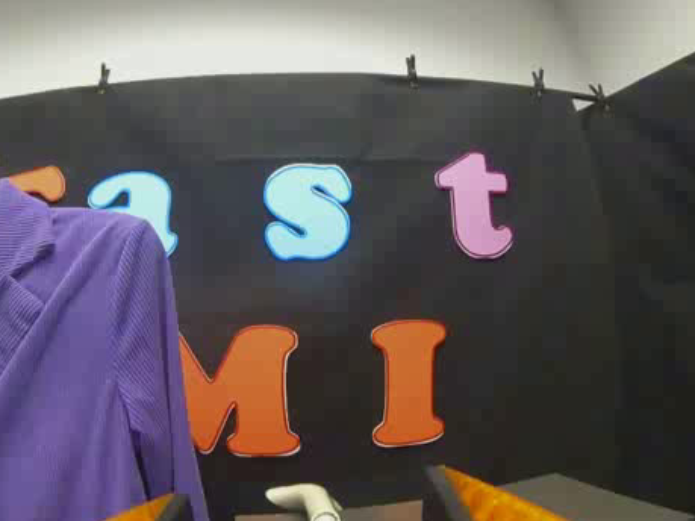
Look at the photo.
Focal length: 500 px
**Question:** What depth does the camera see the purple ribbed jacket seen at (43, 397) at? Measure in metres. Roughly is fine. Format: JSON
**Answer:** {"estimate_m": 0.32}

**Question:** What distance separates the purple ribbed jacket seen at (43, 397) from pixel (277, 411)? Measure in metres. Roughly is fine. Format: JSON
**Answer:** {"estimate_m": 0.70}

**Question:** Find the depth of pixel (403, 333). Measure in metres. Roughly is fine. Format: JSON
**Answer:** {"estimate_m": 1.07}

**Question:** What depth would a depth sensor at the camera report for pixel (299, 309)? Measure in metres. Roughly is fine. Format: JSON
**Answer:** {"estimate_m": 1.04}

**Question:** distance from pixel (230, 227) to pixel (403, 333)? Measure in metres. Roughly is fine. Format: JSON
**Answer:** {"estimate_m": 0.46}

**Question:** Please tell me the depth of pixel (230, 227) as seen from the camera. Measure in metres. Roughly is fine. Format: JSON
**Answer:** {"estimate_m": 1.06}

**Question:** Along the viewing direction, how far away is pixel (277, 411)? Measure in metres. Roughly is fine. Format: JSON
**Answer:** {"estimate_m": 0.98}

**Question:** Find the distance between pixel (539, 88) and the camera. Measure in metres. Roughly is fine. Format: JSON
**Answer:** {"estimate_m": 1.33}

